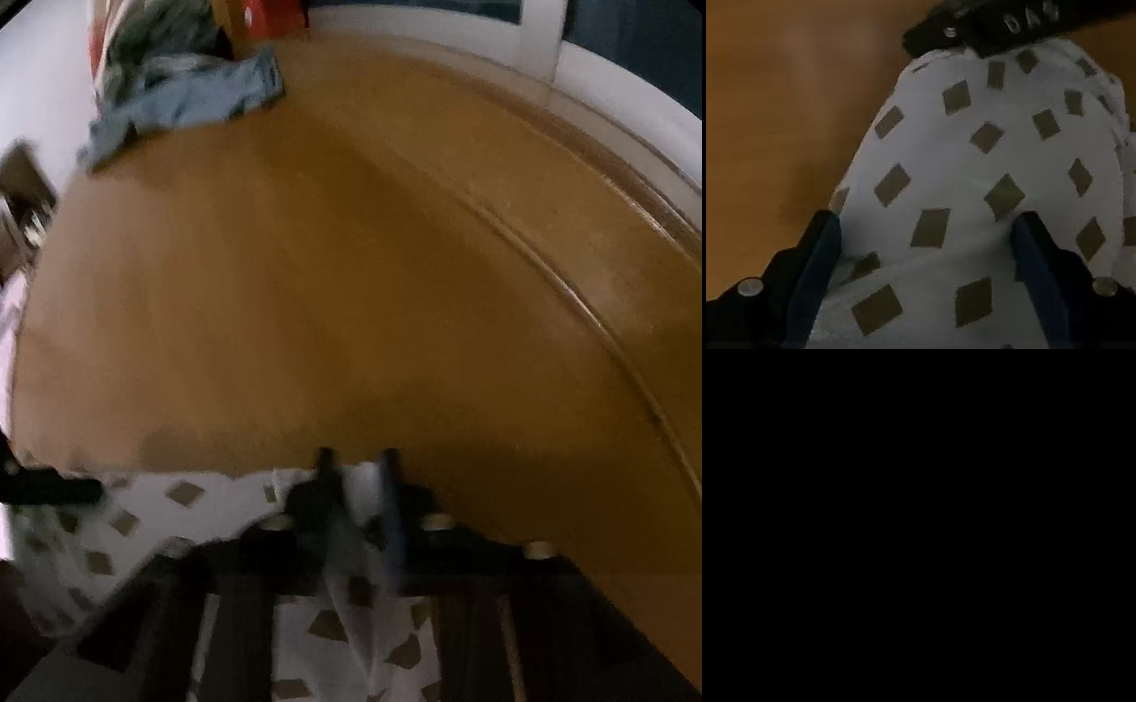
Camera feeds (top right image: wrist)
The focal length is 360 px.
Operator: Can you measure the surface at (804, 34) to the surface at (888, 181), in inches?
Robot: 5.8 in
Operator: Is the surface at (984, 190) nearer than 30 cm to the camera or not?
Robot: yep
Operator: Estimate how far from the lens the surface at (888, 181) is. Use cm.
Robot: 13.4 cm
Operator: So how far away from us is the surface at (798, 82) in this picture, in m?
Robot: 0.206 m
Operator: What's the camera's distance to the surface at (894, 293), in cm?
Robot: 11.3 cm
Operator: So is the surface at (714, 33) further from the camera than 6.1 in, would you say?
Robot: yep
